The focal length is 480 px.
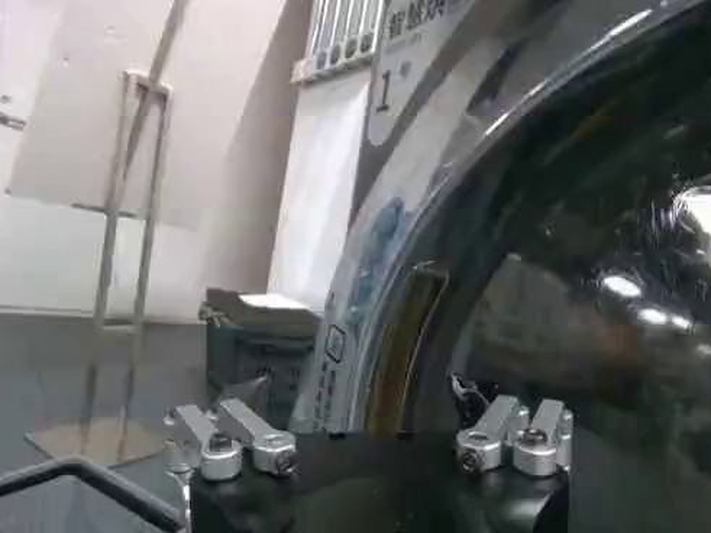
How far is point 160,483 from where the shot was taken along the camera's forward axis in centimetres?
122.8

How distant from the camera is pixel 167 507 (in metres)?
0.705

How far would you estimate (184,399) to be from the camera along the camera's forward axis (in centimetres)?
191.0

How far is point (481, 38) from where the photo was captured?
1.022 feet

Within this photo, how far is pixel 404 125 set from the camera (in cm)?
37.5

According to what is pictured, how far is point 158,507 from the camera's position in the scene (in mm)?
701

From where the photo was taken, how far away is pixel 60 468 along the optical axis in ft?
2.552

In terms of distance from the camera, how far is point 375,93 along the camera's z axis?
417 millimetres
